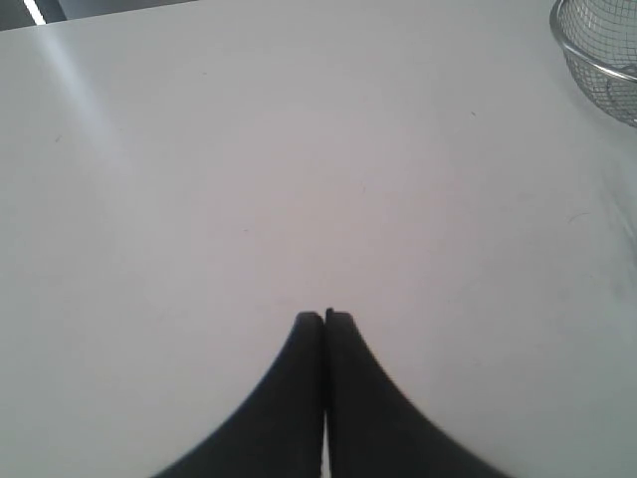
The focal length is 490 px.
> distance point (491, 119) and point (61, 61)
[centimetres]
Approx. 47.8 cm
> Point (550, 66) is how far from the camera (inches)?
Approx. 17.3 in
